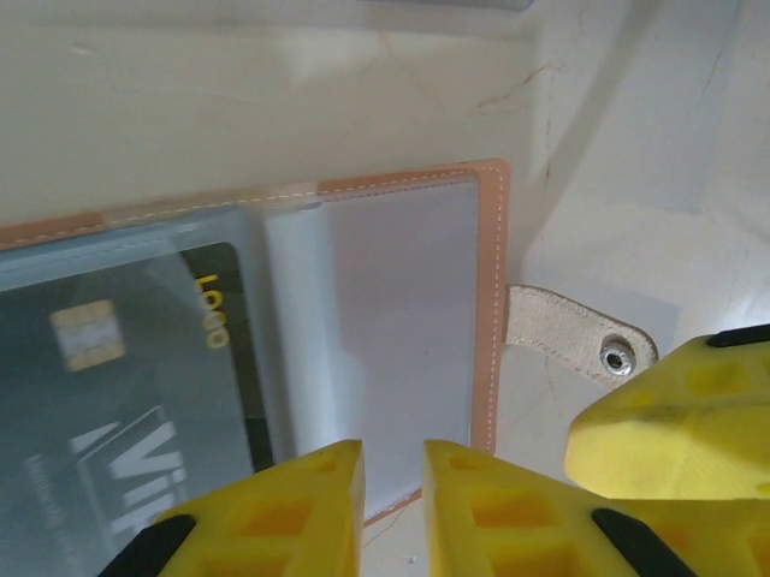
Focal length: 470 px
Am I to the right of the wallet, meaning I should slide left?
yes
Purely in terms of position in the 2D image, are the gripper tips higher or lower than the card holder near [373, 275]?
lower
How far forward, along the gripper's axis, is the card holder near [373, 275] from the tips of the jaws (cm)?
about 4.4 cm
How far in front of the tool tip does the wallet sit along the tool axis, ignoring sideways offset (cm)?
about 0.7 cm
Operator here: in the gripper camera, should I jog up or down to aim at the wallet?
up
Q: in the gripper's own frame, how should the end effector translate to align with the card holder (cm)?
left by 0.5 cm, then up by 2.1 cm
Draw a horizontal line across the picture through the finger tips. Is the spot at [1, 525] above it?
no
